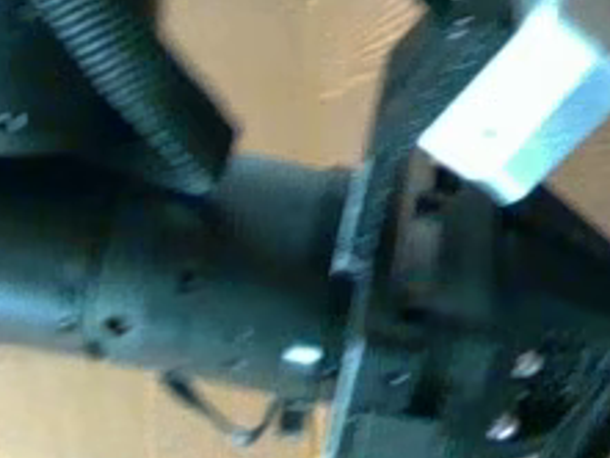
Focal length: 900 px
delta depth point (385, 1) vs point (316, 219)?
Around 0.515 m.
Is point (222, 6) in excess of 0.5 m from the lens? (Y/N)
Y.
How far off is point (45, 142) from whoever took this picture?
Around 0.178 m.
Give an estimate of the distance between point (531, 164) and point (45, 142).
Around 0.090 m.
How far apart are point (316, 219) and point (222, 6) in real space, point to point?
Around 0.869 m.
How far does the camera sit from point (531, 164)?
Around 0.161 m.
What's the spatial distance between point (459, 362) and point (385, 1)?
Around 0.578 m.
